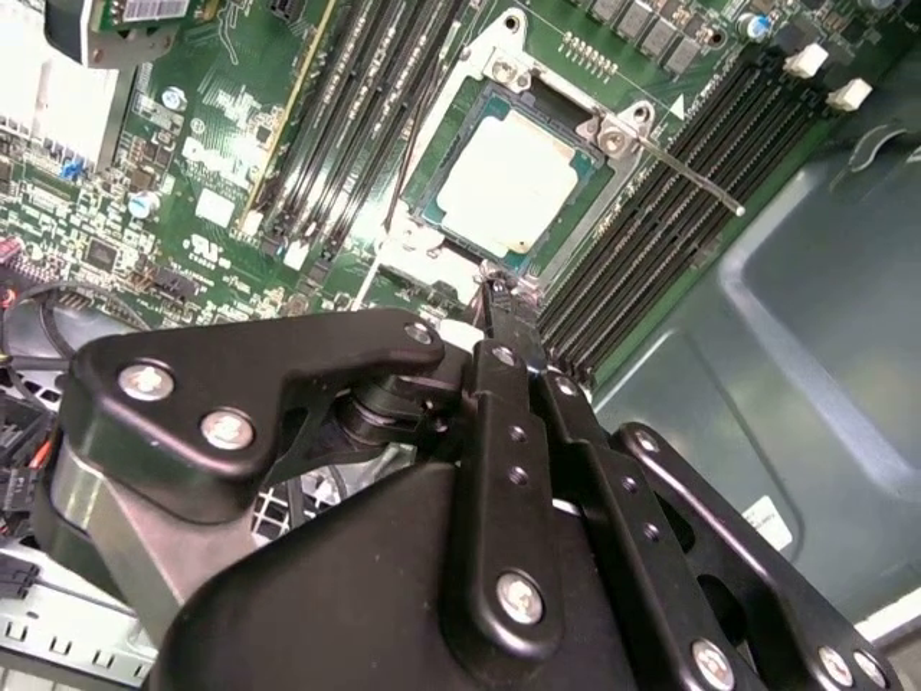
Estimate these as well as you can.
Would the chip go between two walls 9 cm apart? yes
